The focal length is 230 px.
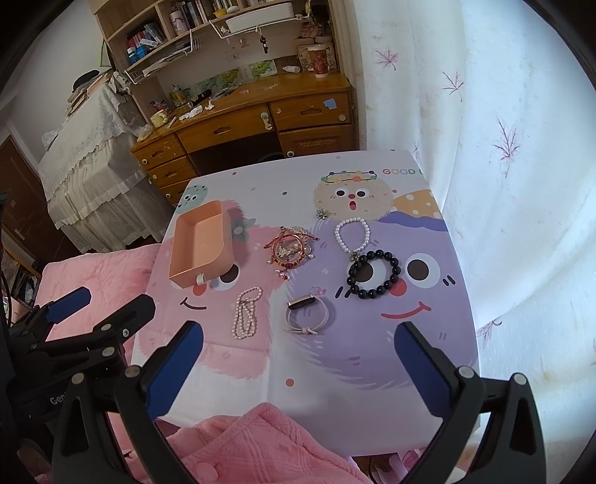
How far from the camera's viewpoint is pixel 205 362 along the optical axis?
345mm

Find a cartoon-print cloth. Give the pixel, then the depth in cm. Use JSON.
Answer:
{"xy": [335, 372], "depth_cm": 30.2}

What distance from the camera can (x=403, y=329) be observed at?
0.100 meters

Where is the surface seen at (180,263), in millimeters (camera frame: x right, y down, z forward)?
(-254, 15, 445)

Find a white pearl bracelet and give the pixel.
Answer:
(352, 235)

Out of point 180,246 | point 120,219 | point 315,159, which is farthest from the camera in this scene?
point 120,219

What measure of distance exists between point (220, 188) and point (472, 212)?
58.9 cm

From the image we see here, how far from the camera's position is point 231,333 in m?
0.365

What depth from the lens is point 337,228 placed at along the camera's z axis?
429mm

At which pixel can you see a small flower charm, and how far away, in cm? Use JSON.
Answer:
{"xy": [321, 214], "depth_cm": 45.9}

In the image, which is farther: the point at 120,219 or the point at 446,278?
the point at 120,219

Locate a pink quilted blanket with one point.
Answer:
(260, 447)

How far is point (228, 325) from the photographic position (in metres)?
0.374

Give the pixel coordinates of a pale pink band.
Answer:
[307,316]

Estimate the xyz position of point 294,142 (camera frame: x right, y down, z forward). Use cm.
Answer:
(-2.3, -52.8, 96.7)

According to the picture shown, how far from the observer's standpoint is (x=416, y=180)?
464 millimetres

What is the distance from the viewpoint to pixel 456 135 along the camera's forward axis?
290 mm

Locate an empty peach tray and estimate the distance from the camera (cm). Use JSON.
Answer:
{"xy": [199, 247], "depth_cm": 48.4}

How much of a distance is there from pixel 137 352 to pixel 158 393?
18.15 inches

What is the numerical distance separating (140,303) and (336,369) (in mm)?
279

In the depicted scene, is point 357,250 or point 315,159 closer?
point 357,250

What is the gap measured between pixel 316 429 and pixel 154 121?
4.837ft

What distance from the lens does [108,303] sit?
62.4 centimetres
